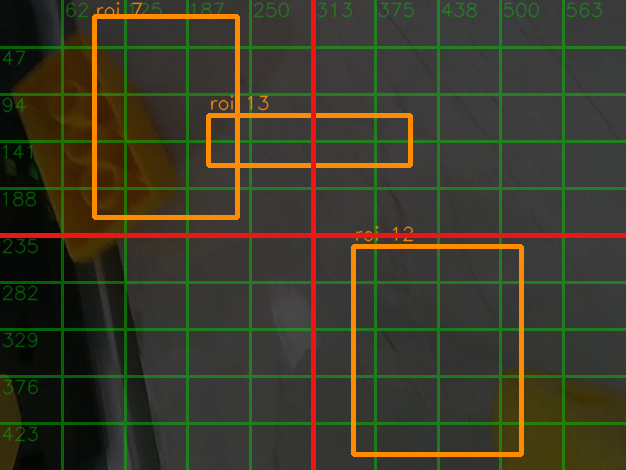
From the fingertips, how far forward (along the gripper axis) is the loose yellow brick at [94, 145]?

8.2 cm

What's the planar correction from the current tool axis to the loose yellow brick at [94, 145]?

4.4 cm to the left / 1.3 cm up

